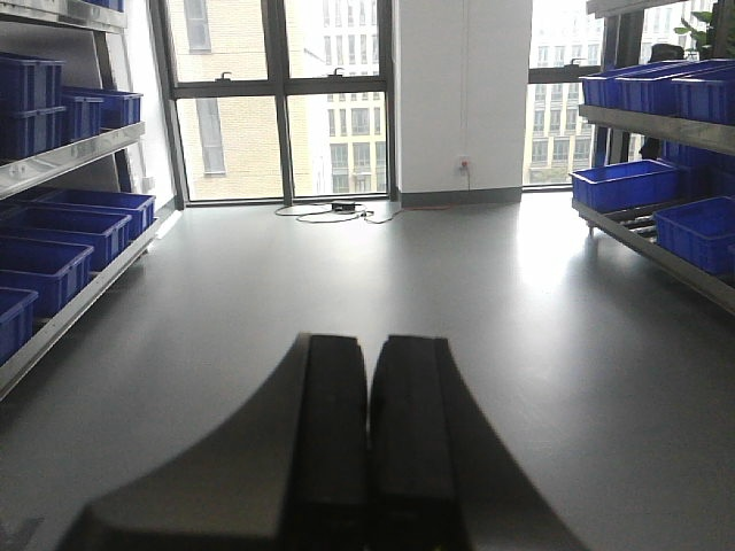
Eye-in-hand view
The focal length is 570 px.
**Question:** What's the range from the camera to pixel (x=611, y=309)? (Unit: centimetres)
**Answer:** 226.5 centimetres.

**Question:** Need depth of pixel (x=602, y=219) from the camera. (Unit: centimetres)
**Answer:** 277.8 centimetres.

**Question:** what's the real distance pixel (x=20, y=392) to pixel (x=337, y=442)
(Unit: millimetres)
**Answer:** 2118 millimetres.

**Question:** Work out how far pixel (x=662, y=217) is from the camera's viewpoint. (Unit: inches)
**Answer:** 88.8 inches.

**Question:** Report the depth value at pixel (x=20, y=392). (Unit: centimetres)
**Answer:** 184.2 centimetres.

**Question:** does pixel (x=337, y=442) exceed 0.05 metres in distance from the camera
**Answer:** Yes.

